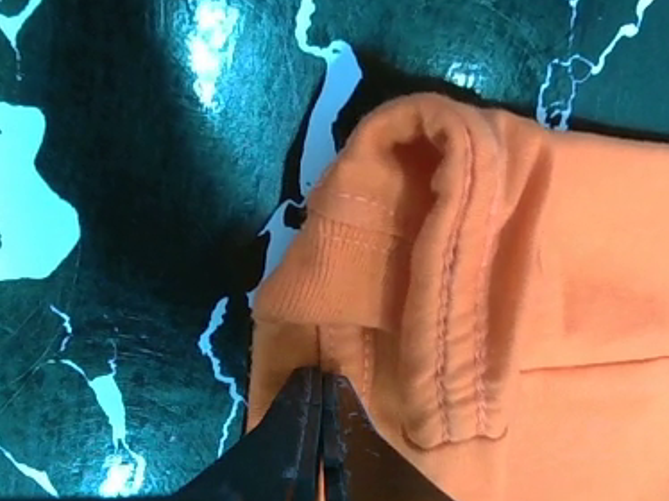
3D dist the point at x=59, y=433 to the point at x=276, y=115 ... 7.5 cm
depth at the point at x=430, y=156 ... 13.2 cm
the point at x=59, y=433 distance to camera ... 13.4 cm
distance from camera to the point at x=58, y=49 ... 10.5 cm
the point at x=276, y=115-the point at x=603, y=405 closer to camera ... the point at x=276, y=115
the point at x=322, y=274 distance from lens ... 13.2 cm
